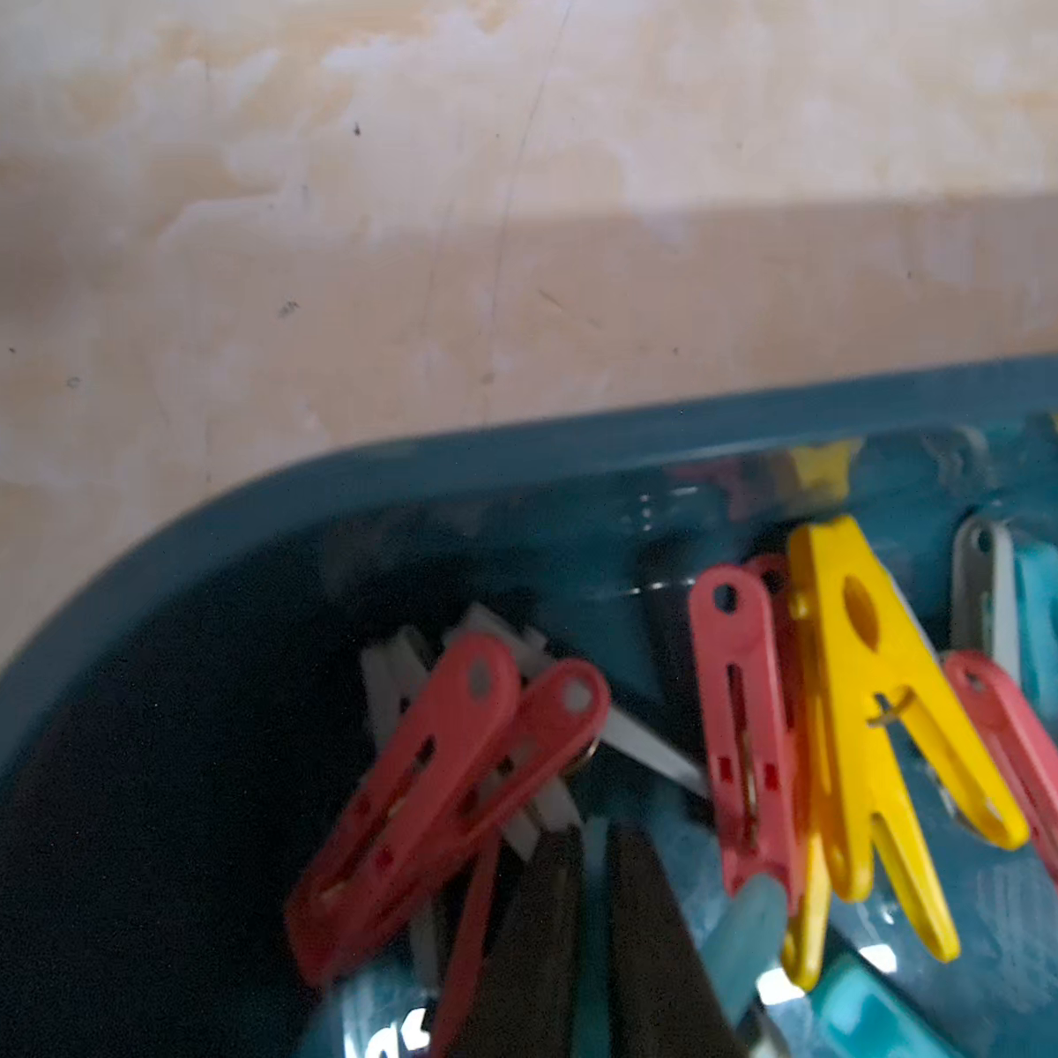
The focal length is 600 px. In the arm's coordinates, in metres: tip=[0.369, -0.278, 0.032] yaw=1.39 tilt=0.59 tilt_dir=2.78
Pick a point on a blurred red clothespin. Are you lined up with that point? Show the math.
Blurred red clothespin: at (448, 805)
Spot straight below the gripper: (589, 858)
Gap right in the picture ≈ -0.021 m
Gap up in the picture ≈ 0.011 m
Picture right, in the arm's axes = (cos(yaw), sin(yaw)) = (cos(1.39), sin(1.39)) = (0.180, 0.984)
Picture up, in the arm's axes = (-sin(yaw), cos(yaw)) = (-0.984, 0.180)
Move = gap right × picture right + gap up × picture up = -0.021 × (0.180, 0.984) + 0.011 × (-0.984, 0.180) = (-0.015, -0.019) m
Goal = tip + move = (0.369, -0.278) + (-0.015, -0.019) = (0.354, -0.297) m
Length of the move = √((-0.015)² + (-0.019)²) = 0.024 m
Lined up (within 0.02 m)? 0.024 ≥ 0.02, so no
